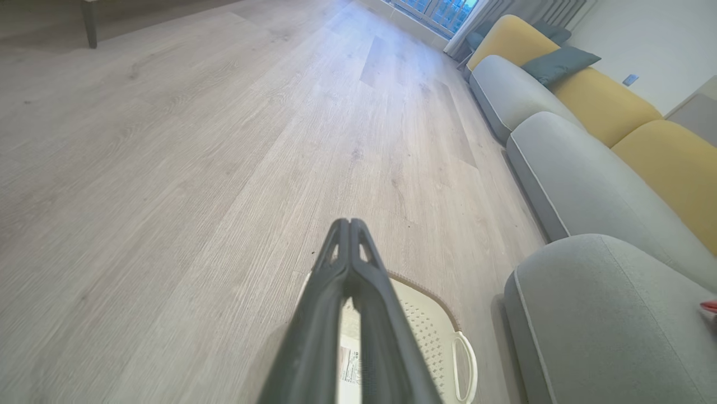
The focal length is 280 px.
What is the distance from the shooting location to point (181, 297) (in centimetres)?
47.7

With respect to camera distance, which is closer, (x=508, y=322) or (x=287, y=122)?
(x=508, y=322)

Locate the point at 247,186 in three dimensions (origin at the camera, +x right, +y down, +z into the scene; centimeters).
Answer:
(-27.7, -2.1, 70.5)

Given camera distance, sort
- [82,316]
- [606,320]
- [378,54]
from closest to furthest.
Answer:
1. [82,316]
2. [606,320]
3. [378,54]

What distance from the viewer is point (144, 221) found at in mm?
537

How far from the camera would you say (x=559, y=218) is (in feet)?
3.836

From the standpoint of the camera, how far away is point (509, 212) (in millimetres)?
1246

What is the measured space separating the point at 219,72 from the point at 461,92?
6.882 ft

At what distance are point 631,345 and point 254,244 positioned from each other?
0.742 metres

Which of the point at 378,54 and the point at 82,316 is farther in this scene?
the point at 378,54

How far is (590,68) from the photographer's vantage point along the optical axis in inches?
85.39

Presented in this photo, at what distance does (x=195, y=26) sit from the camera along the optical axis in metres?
1.136

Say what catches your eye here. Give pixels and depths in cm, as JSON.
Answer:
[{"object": "seat", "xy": [604, 313], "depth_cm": 50.9}]

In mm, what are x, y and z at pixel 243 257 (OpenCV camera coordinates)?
(-235, 133, 576)

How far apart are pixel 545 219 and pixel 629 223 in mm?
340

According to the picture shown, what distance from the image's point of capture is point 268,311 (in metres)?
0.525

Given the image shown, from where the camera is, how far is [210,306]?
48.9 cm

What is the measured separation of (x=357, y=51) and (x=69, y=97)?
1615 millimetres
